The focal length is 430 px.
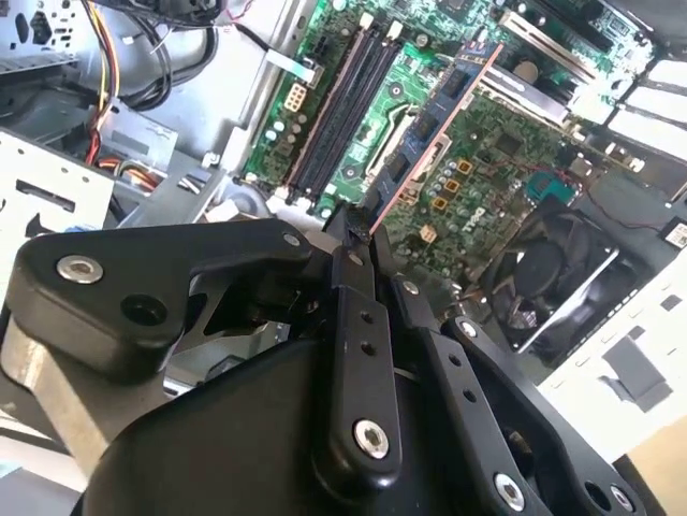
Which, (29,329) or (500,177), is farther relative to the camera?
(500,177)

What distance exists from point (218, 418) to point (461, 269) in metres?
0.374

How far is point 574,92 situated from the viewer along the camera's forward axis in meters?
0.331

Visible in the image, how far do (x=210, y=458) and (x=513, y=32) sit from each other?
341 millimetres

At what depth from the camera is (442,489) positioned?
69 millimetres

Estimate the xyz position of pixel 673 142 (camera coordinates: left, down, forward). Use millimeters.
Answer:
(-220, -76, 279)

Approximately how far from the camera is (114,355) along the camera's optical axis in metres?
0.063

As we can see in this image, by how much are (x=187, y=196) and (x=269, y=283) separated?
230mm

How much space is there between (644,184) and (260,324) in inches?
11.63

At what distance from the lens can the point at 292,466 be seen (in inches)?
2.43

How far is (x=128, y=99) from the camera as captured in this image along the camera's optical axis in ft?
1.049

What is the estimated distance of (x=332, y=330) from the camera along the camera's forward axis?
0.088m

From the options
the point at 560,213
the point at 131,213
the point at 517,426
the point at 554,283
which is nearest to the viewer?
the point at 517,426

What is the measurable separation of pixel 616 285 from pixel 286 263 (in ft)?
0.769

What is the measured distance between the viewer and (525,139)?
0.352 meters

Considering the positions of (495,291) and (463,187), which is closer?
(495,291)

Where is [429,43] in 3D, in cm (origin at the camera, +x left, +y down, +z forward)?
(-6.5, -15.9, 31.5)

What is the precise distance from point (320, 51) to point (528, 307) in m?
0.237

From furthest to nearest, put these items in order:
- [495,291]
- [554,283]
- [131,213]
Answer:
1. [495,291]
2. [554,283]
3. [131,213]

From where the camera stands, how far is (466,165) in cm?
35.6

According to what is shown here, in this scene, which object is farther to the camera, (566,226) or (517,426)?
(566,226)

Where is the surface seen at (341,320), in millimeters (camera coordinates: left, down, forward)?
(0, 13, 88)

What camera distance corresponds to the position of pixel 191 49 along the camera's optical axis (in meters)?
0.327
